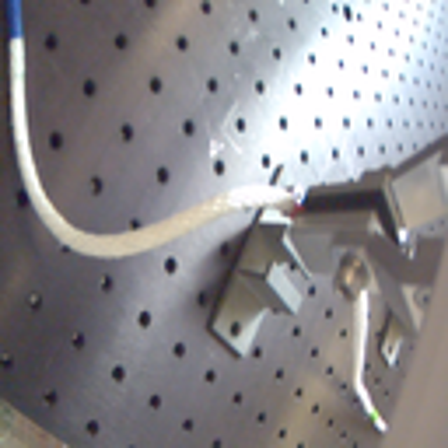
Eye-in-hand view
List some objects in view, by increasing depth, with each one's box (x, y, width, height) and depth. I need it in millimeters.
1. metal bracket: [210, 210, 91, 147], 194 mm
2. metal bracket: [382, 315, 20, 53], 320 mm

